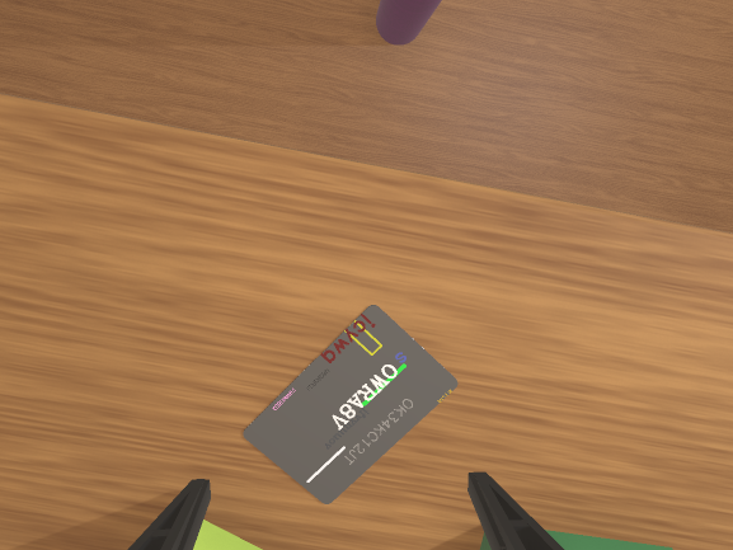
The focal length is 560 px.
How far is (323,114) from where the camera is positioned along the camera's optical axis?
110.6 cm

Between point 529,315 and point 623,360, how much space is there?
47mm

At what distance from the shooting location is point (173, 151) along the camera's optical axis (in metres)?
0.220

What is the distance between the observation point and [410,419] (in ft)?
0.821

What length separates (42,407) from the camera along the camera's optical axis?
0.242 meters

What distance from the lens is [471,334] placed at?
0.243m

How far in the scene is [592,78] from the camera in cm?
111.5

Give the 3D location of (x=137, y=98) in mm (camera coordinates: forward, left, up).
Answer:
(1081, 452, 349)

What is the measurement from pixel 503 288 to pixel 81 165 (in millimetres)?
181

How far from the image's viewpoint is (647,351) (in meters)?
0.248

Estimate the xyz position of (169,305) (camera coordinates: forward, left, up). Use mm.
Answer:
(234, 84, -13)

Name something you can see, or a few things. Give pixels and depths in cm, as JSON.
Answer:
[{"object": "card", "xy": [351, 405], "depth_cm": 24.7}]

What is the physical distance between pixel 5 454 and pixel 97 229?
0.117m

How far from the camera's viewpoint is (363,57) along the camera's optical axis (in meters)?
1.085

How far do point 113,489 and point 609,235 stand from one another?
248 millimetres
